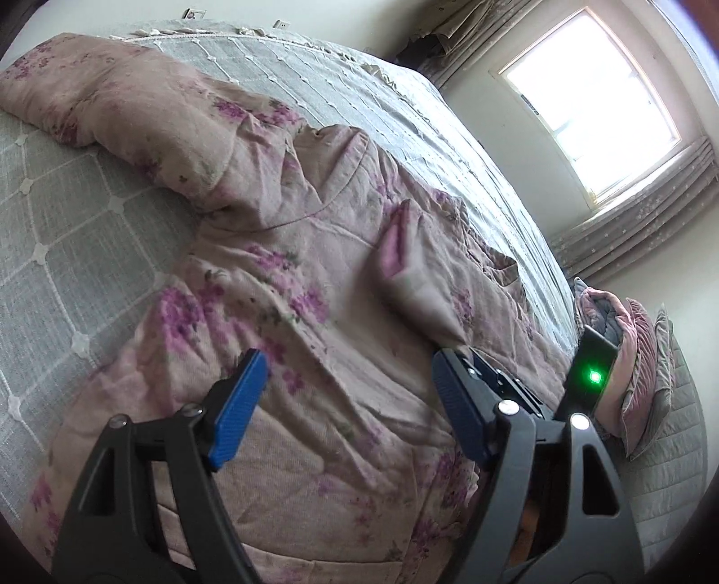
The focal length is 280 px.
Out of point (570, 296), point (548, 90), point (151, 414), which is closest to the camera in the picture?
point (151, 414)

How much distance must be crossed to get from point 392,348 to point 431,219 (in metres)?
0.21

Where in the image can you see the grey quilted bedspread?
(67, 224)

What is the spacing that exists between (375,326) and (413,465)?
0.363ft

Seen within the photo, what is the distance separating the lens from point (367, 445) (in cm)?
15.0

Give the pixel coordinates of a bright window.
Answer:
[589,99]

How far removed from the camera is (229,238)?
166 mm

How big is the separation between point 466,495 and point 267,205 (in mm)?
293

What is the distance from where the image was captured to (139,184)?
160 mm

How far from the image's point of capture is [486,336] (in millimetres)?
297

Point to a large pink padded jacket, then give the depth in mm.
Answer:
(287, 279), 170 mm

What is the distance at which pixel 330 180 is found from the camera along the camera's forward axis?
232mm

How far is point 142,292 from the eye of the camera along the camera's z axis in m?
0.14

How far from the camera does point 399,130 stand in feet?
1.73

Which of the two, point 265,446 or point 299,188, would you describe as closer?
point 265,446

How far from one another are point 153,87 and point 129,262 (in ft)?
0.48

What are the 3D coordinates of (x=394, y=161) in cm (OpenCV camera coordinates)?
(5.9, -15.9, 33.3)

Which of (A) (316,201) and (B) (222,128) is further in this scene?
(A) (316,201)

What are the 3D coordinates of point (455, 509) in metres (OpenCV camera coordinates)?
(0.094, 0.198, 0.169)

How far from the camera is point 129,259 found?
5.51 inches
